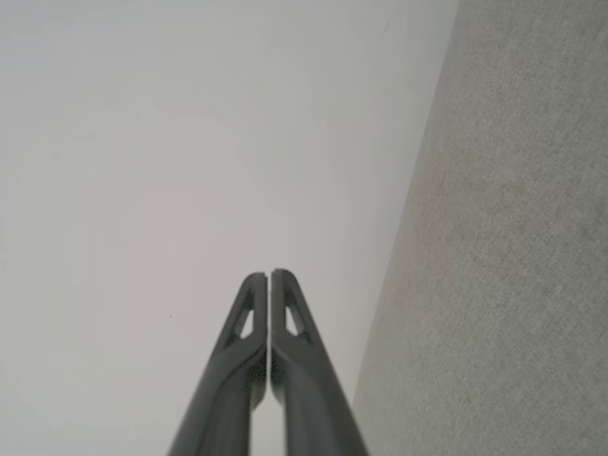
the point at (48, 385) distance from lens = 0.752m
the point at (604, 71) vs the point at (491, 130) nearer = The point at (604, 71)
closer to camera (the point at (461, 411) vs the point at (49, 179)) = The point at (461, 411)
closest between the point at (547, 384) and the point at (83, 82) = The point at (547, 384)
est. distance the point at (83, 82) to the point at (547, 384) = 0.564m
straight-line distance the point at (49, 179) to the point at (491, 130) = 0.566m
